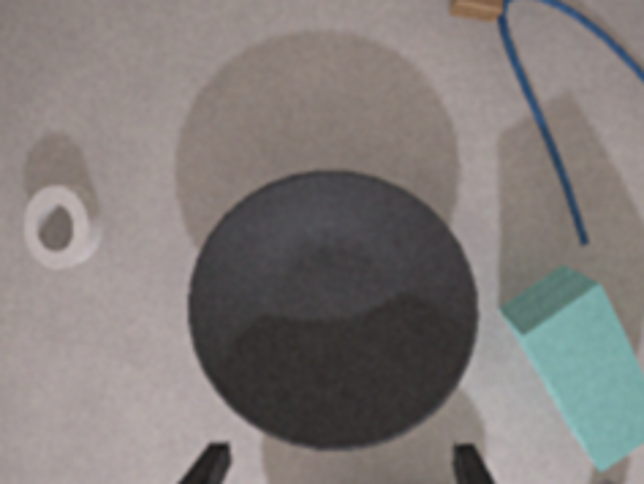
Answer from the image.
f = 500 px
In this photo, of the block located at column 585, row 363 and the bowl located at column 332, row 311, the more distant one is the bowl.
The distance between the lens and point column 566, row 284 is 10 inches.
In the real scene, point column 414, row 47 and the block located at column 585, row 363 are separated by 8 inches, point to point.
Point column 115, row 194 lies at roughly 12 inches from the camera.
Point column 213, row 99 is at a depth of 12 inches.
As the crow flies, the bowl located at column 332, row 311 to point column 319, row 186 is 3 inches.
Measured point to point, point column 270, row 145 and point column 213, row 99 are 2 inches apart.
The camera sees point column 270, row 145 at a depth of 12 inches.
